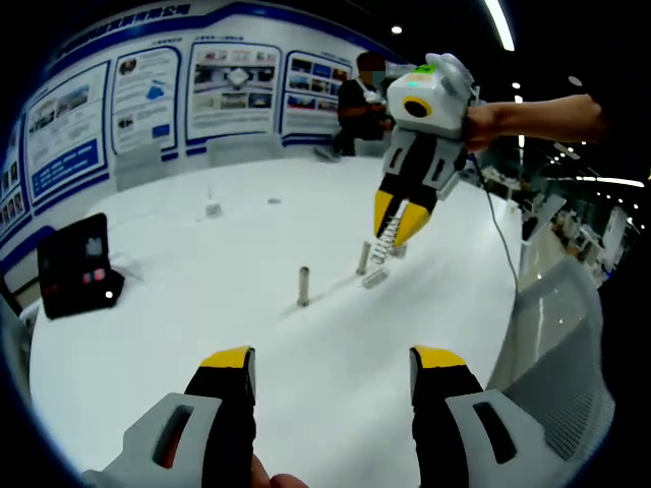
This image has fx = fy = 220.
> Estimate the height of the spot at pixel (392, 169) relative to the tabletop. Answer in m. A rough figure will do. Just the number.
0.18
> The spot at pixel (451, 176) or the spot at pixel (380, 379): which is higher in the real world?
spot at pixel (451, 176)
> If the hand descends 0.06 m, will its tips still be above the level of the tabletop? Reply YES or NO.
YES
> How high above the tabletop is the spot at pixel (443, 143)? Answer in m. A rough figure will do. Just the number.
0.22
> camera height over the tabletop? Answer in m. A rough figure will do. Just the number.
0.22
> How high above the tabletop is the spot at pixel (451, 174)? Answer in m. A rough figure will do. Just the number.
0.19
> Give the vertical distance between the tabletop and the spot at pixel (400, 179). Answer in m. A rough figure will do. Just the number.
0.17
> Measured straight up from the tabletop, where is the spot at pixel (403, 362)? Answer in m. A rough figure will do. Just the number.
0.00
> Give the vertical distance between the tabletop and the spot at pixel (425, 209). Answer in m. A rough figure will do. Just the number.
0.16
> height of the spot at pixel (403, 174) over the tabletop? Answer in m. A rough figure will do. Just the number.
0.18
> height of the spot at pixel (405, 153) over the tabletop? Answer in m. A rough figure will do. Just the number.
0.20
